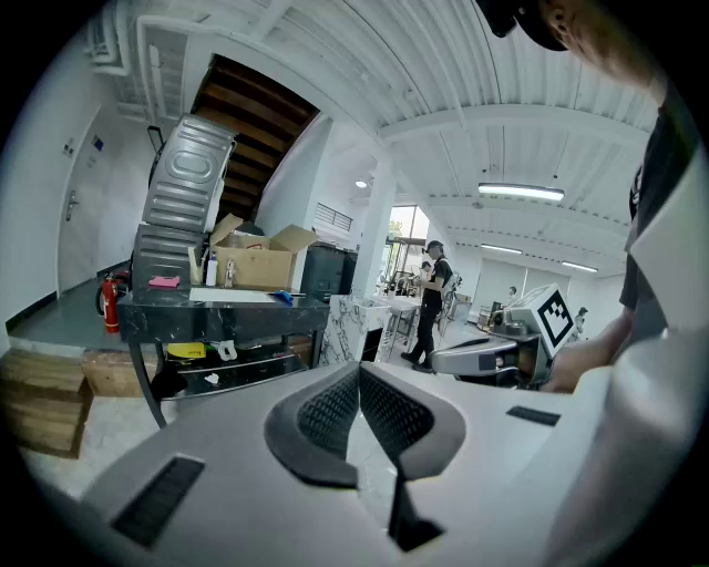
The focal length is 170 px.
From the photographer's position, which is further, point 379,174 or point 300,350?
point 379,174

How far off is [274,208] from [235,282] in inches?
57.94

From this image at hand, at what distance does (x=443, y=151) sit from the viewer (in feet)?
5.609

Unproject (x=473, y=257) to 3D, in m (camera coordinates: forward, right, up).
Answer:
(4.478, 3.648, 0.747)

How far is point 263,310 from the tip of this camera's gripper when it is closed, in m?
0.722

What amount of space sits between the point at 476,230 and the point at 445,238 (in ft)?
3.127

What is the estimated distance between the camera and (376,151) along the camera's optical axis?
1771mm

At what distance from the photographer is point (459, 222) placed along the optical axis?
152.80 inches

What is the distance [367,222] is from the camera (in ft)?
6.788

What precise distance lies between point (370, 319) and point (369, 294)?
707 mm

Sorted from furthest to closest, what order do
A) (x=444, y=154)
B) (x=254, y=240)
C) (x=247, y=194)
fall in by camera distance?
(x=247, y=194) → (x=444, y=154) → (x=254, y=240)

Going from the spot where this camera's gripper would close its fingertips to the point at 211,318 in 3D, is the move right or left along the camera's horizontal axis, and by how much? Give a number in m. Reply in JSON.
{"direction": "left", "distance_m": 0.568}

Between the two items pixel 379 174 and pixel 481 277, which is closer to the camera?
pixel 379 174

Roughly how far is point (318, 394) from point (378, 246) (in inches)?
80.07

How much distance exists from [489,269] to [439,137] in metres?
4.284

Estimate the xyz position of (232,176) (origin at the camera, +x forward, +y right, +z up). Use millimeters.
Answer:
(1825, -1740, 1497)

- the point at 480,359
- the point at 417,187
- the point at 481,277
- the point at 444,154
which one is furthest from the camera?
the point at 481,277

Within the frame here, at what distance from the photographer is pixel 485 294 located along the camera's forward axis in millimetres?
4257

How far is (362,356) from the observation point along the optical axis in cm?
145.4

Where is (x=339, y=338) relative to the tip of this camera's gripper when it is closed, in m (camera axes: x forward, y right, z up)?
(1.406, -0.150, -0.478)

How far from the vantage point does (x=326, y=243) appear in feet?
6.022

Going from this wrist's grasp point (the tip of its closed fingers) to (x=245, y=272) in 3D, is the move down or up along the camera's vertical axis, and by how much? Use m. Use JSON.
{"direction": "up", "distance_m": 0.113}

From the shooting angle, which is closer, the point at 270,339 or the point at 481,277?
the point at 270,339

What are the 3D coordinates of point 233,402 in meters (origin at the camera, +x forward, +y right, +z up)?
(0.051, -0.050, -0.050)

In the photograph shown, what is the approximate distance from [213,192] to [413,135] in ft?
6.630

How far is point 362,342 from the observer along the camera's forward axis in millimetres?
1403

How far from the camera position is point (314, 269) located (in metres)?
1.762
